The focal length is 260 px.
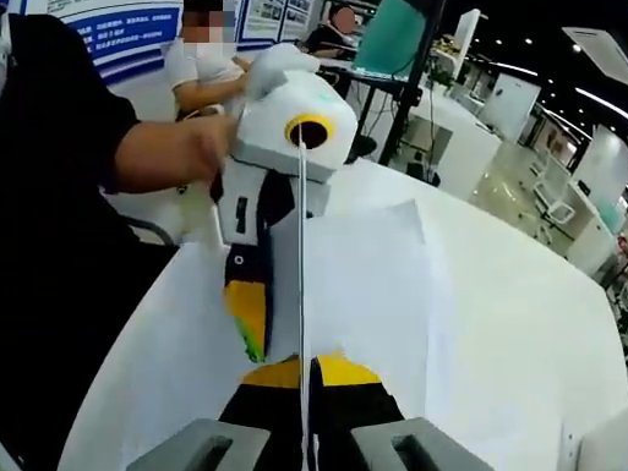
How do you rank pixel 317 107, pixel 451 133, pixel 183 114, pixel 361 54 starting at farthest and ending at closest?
pixel 451 133 → pixel 183 114 → pixel 361 54 → pixel 317 107

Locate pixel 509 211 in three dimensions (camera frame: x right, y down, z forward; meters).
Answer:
(2.480, -0.326, 2.571)

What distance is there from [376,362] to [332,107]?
210 mm

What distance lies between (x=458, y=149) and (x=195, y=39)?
5.907 feet

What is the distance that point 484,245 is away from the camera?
0.39m

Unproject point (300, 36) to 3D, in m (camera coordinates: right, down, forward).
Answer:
(-0.199, -3.138, 3.156)

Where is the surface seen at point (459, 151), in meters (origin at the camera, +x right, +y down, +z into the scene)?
(1.064, -0.623, 1.600)

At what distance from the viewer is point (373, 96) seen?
1457 mm

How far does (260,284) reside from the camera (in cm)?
14.7

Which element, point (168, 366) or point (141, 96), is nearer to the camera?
point (168, 366)

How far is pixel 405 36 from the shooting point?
529mm

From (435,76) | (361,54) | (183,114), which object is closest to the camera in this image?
(361,54)

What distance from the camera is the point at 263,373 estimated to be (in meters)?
0.09

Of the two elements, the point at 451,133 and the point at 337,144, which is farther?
the point at 451,133

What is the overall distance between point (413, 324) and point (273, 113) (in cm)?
23.7

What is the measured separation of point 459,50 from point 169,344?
139.54 inches

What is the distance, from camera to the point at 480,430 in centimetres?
16.5

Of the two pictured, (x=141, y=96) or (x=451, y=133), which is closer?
(x=141, y=96)

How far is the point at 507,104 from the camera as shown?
5.554 feet

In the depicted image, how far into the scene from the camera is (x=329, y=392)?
74 millimetres

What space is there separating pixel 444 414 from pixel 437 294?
14.7 centimetres

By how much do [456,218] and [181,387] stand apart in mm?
475

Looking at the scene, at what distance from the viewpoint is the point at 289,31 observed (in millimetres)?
2755
